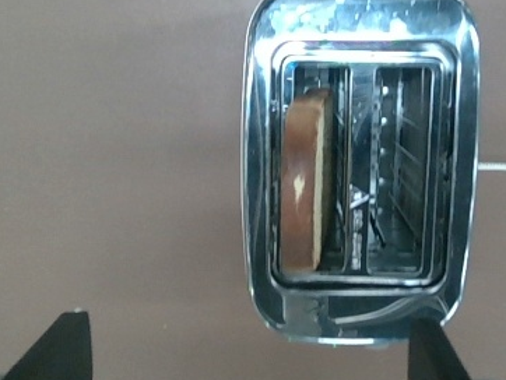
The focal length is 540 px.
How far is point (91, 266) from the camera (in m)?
0.555
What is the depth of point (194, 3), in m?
0.517
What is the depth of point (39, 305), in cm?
56.2
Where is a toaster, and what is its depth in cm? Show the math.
Position in the image: (362, 74)
Edge pixels: (243, 158), (477, 158)
Size in the image = 477 - 243 = 234 px
Real size: about 15.2 cm
Distance = focal length * real size / size in the image = 540 * 15.2 / 234 = 35.1 cm
